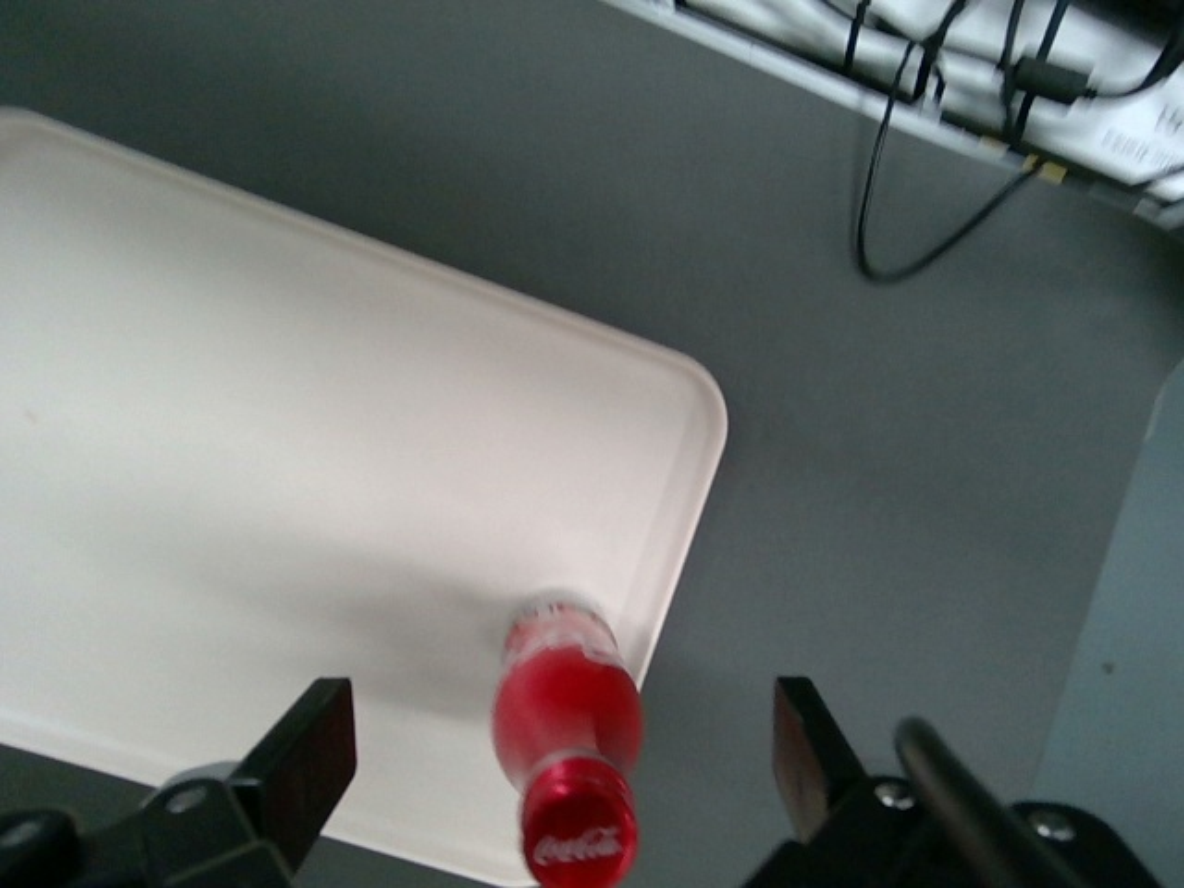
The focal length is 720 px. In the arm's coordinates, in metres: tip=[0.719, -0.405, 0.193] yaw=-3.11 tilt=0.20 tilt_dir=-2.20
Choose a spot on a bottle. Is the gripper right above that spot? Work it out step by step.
Bottle: pixel (568, 703)
Where the gripper would land: (535, 567)
Error right in the image ~ 0.006 m
Error up in the image ~ -0.020 m
Image right, in the arm's axes = (cos(yaw), sin(yaw)) = (cos(-3.11), sin(-3.11)) = (-1.000, -0.032)
Image up, in the arm's axes = (-sin(yaw), cos(yaw)) = (0.032, -1.000)
Move = error right * image right + error up * image up = 0.006 * (-1.000, -0.032) + (-0.020) * (0.032, -1.000) = (-0.007, 0.020) m
Target = tip + move = (0.719, -0.405) + (-0.007, 0.020) = (0.712, -0.385) m
Distance to move = sqrt((-0.007)**2 + 0.020**2) = 0.021 m
Lined up (within 0.02 m)? 0.021 >= 0.02, so no
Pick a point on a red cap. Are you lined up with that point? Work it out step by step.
Red cap: pixel (578, 805)
Where the gripper would land: (535, 567)
Error right in the image ~ 0.005 m
Error up in the image ~ -0.027 m
Image right, in the arm's axes = (cos(yaw), sin(yaw)) = (cos(-3.11), sin(-3.11)) = (-1.000, -0.032)
Image up, in the arm's axes = (-sin(yaw), cos(yaw)) = (0.032, -1.000)
Move = error right * image right + error up * image up = 0.005 * (-1.000, -0.032) + (-0.027) * (0.032, -1.000) = (-0.006, 0.027) m
Target = tip + move = (0.719, -0.405) + (-0.006, 0.027) = (0.713, -0.378) m
Distance to move = sqrt((-0.006)**2 + 0.027**2) = 0.028 m
Lined up (within 0.02 m)? 0.028 >= 0.02, so no
